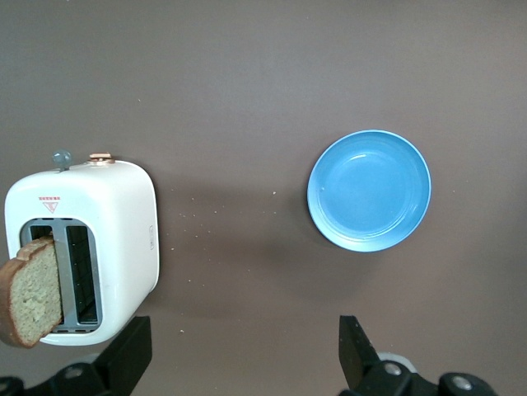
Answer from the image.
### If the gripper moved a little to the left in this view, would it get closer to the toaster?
Yes

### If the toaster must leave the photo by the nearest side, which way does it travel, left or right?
Left

